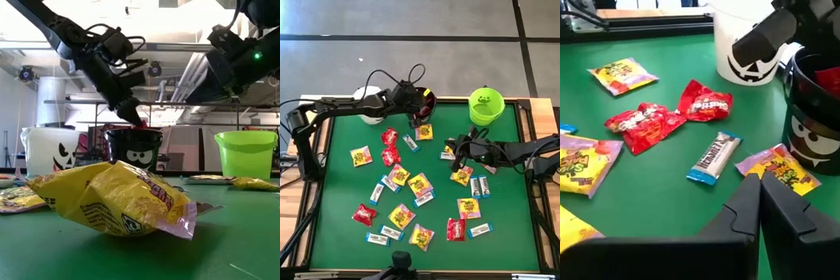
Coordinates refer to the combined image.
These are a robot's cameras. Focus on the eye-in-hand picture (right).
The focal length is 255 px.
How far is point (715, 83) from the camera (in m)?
0.440
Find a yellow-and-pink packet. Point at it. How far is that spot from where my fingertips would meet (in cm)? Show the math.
Where the fingertips would meet: pixel (763, 184), depth ≈ 10.9 cm
Yellow-and-pink packet: pixel (780, 166), depth ≈ 30.6 cm
Forward = object depth - fingertip depth = 30.6 - 10.9 = 19.7 cm
Right of the fingertips ≈ 4.0 cm
Down from the fingertips ≈ 1.2 cm
Straight-line distance = √(forward² + right² + down²) = √(19.7² + 4.0² + 1.2²) = 20.1 cm
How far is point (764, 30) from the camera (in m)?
0.184
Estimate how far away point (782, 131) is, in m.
0.351
